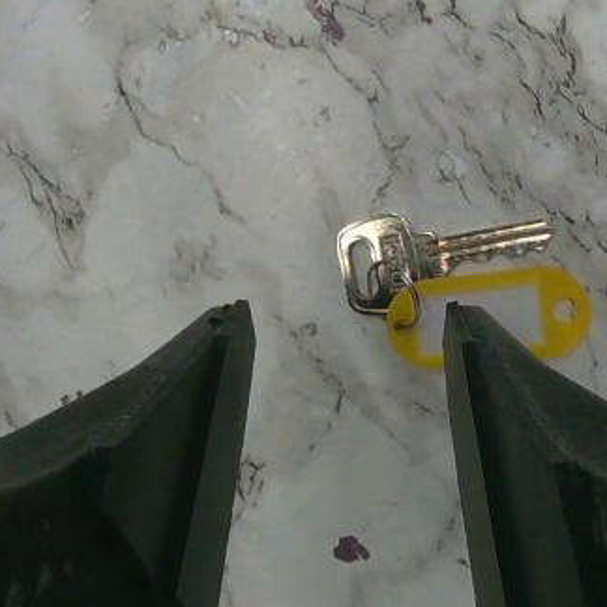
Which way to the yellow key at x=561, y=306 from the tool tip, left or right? Right
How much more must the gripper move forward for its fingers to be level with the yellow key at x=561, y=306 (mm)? 18 mm
